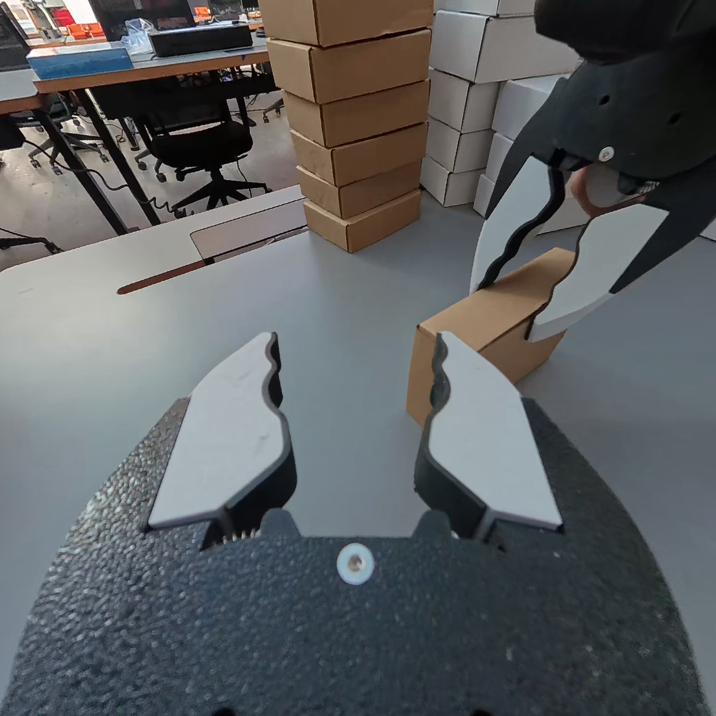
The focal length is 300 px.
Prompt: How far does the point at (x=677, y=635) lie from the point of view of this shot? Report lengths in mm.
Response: around 45 millimetres

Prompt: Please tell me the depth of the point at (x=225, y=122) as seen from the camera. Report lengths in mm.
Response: around 1796 millimetres

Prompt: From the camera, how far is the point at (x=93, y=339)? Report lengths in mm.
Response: around 349 millimetres

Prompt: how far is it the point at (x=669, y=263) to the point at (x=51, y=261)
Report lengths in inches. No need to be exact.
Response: around 34 inches

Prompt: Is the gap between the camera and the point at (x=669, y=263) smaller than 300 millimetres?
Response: no

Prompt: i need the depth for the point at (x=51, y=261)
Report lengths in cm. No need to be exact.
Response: around 46 centimetres

